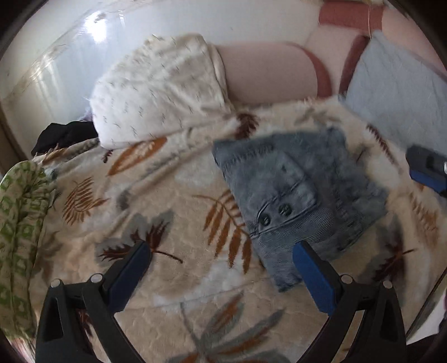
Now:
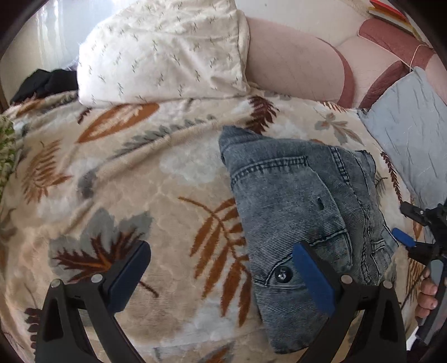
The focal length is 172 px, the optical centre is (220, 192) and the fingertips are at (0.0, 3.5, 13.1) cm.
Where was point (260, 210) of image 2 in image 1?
[241, 182]
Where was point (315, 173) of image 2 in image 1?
[279, 152]
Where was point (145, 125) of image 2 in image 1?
[159, 154]
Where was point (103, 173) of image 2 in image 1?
[134, 190]
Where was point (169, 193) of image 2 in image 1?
[184, 194]
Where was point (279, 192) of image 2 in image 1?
[253, 169]
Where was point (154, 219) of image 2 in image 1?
[176, 212]
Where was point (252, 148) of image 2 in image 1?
[232, 148]
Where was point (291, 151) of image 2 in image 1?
[260, 142]
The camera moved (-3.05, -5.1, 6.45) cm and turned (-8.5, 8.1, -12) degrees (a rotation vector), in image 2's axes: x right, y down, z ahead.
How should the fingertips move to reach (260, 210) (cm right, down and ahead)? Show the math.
Same point in image 1: (241, 182)
Lens distortion: small
With the camera's turn undone = (241, 182) rotated by (8.5, -8.1, 12) degrees = (221, 158)
Disparity in y = 158 − 210 = -52 px
Pixels from centre = 158 − 192 = -34 px
Depth = (focal length × move down − pixels from centre × move ahead) / disparity = (172 × (-5.1) − (-34) × 6.45) / (-52) = (-877.2 − (-219.3)) / (-52) = -657.9 / (-52) = 12.7 cm
Right of the camera = (x − centre x) × depth / focal length = (260 − 220) × 12.7 / 172 = 3.0 cm
Down from the camera = (y − centre y) × depth / focal length = (210 − 192) × 12.7 / 172 = 1.3 cm
From the fingertips = (right, down, depth) − fingertips = (3.0, 1.3, 12.7) − (0.0, 3.5, 13.1) = (3.0, -2.2, -0.4) cm
If I closed now, would that point be between the fingertips? no
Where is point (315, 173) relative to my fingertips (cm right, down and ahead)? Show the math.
Same point in image 1: (279, 152)
Lens distortion: too large to triangulate
Depth by eye ≈ 14.7 cm
Right of the camera ≈ 9.1 cm
Down from the camera ≈ -1.8 cm
From the fingertips = (right, down, depth) − fingertips = (9.1, -1.8, 14.7) − (0.0, 3.5, 13.1) = (9.1, -5.3, 1.6) cm
If I closed now, would that point be between the fingertips? no
